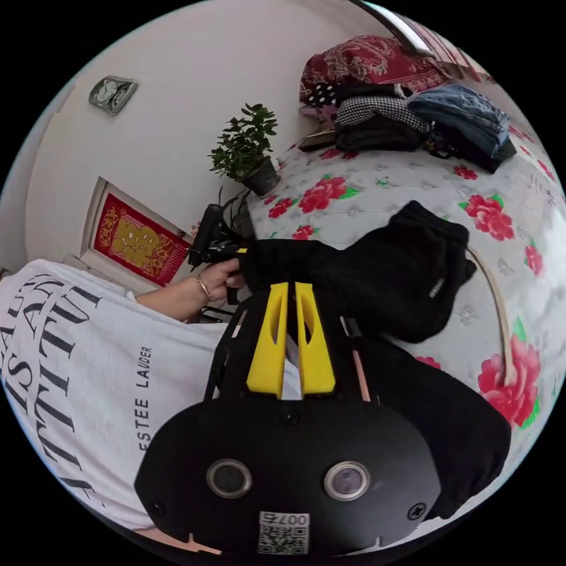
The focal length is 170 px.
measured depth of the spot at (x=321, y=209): 68.9 cm.
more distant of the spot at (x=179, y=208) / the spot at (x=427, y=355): The spot at (x=179, y=208).
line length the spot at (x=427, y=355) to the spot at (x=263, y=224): 97.6 cm.
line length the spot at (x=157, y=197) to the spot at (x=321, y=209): 183.6 cm.
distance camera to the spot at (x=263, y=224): 95.0 cm.
